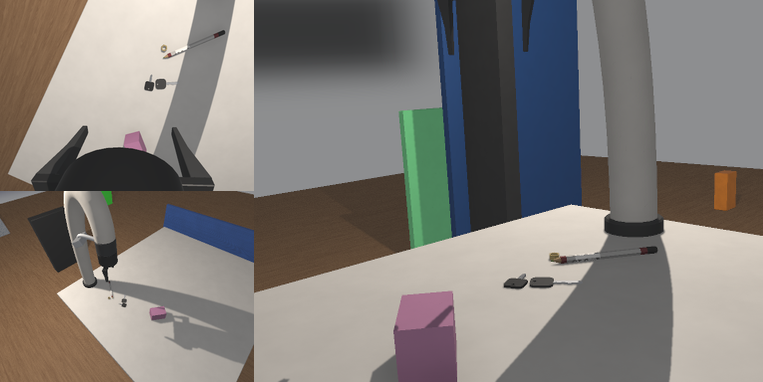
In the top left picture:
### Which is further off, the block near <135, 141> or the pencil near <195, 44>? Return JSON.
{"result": "block"}

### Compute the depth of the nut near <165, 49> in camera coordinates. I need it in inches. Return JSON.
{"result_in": 14.5}

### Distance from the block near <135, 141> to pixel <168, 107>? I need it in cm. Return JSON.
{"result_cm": 13.2}

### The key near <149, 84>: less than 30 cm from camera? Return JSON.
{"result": false}

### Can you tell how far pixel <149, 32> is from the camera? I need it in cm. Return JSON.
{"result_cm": 36.5}

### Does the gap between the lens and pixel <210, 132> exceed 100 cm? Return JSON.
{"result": false}

